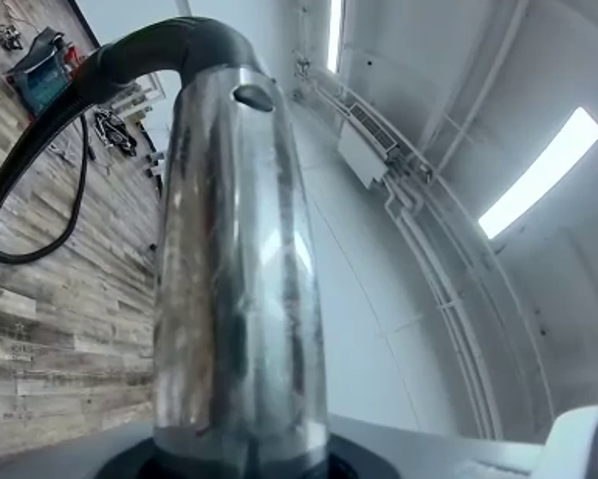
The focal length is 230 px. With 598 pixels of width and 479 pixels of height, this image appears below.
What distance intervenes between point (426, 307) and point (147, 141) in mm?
5135

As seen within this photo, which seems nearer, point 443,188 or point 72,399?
point 72,399

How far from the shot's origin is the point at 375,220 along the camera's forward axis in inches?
130.29

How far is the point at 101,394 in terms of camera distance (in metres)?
0.675

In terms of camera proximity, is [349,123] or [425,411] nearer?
[425,411]

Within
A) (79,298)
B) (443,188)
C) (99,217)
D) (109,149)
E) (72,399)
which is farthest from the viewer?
(443,188)

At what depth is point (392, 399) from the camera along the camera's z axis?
7.298ft

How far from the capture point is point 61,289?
28.34 inches

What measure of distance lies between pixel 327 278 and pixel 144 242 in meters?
2.113

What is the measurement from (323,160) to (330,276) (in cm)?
193.1

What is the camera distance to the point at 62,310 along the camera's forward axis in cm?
67.7

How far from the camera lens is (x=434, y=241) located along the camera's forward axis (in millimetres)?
2823

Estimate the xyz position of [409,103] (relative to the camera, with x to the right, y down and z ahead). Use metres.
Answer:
(1.428, -1.714, 2.840)

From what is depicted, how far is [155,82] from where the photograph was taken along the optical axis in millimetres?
2072

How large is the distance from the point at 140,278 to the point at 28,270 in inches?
45.20

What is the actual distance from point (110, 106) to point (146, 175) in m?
1.097

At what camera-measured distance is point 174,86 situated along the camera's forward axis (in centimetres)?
328.6

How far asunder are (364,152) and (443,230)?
4.474 feet

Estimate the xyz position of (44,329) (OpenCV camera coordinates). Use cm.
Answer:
(-99.6, 31.5, 52.9)

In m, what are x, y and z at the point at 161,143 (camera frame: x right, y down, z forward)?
(-2.477, -1.964, 3.937)

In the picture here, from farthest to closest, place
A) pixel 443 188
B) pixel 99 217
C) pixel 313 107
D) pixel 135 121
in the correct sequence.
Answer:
pixel 313 107, pixel 135 121, pixel 443 188, pixel 99 217

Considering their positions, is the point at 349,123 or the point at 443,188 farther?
the point at 349,123

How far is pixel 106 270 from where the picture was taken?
1.187m
